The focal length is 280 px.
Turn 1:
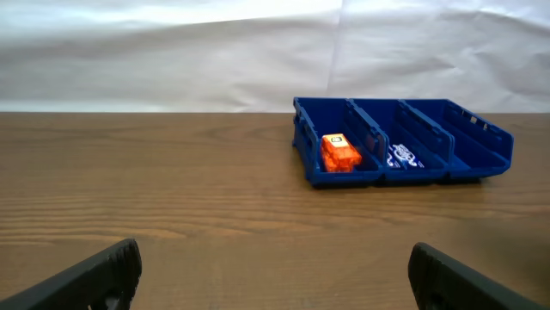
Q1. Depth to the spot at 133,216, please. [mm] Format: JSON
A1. {"answer_mm": 336}

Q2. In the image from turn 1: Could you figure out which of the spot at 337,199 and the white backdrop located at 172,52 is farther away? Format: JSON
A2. {"answer": "white backdrop located at 172,52"}

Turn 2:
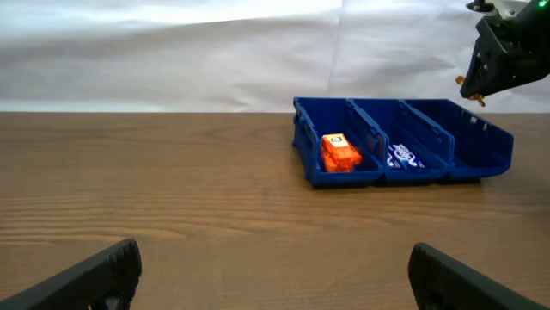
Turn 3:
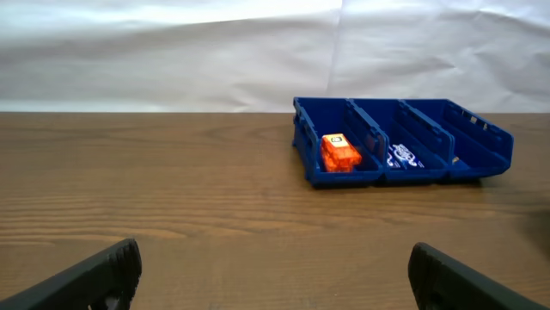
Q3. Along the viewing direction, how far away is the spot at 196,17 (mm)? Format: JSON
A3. {"answer_mm": 510}

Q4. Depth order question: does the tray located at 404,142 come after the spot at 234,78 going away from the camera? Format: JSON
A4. {"answer": false}

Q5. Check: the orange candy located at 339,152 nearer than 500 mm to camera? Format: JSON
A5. {"answer": true}

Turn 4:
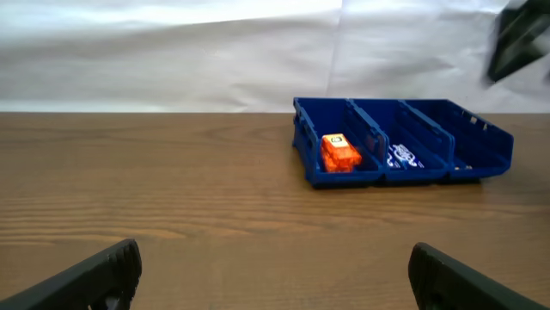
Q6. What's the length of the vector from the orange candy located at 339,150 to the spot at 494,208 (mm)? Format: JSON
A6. {"answer_mm": 226}

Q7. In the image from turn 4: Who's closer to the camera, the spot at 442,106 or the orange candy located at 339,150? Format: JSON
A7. {"answer": "orange candy located at 339,150"}

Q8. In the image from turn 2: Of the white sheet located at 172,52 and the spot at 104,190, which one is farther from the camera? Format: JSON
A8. {"answer": "white sheet located at 172,52"}

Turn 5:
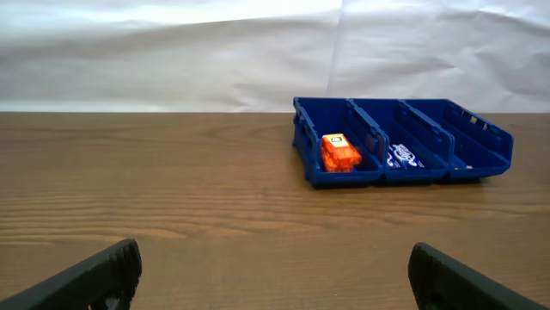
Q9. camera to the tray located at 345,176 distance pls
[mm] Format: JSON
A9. {"answer_mm": 377}

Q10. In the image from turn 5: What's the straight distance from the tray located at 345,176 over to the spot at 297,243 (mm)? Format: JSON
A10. {"answer_mm": 119}

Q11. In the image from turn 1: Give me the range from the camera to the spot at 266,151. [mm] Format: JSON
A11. {"answer_mm": 483}

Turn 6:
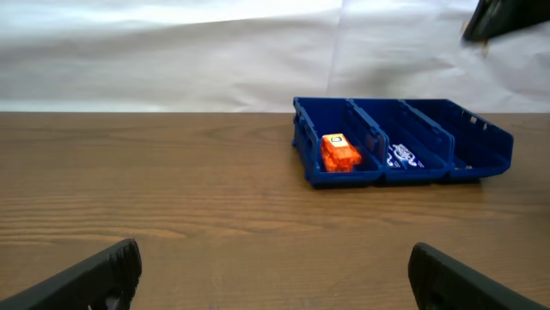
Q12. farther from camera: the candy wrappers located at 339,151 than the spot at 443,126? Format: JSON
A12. {"answer": false}

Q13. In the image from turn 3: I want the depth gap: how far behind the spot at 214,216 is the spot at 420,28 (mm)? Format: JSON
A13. {"answer_mm": 217}

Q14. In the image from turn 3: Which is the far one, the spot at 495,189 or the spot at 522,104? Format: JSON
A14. {"answer": "spot at 522,104"}

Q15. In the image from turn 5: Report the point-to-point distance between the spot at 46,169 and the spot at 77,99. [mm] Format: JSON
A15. {"answer_mm": 220}

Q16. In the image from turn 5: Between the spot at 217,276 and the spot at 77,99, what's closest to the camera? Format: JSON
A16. {"answer": "spot at 217,276"}

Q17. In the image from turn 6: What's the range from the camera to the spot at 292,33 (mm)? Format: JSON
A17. {"answer_mm": 537}

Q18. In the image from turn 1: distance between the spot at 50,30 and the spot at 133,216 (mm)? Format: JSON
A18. {"answer_mm": 413}

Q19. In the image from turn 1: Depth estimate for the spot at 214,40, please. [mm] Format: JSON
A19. {"answer_mm": 534}

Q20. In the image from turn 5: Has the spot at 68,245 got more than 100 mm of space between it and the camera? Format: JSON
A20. {"answer": true}

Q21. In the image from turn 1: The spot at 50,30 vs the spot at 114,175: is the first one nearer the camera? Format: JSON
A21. {"answer": false}

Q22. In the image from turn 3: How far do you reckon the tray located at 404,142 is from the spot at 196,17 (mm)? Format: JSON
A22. {"answer_mm": 433}

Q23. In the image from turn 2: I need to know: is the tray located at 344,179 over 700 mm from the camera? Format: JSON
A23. {"answer": false}

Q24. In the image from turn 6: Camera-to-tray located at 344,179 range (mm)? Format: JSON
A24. {"answer_mm": 379}

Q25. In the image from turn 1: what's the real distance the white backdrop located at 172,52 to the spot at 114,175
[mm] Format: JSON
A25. {"answer_mm": 268}

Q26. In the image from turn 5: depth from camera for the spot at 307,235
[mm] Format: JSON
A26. {"answer_mm": 324}

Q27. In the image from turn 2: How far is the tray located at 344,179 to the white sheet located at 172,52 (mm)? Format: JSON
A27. {"answer_mm": 404}

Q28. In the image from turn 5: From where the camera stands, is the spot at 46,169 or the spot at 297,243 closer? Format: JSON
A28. {"answer": "spot at 297,243"}

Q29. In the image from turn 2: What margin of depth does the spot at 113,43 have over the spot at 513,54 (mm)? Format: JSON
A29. {"answer_mm": 215}

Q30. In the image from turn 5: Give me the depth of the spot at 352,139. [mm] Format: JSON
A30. {"answer_mm": 455}

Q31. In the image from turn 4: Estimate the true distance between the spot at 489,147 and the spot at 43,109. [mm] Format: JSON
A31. {"answer_mm": 824}

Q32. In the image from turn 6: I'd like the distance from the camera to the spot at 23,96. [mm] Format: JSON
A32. {"answer_mm": 554}

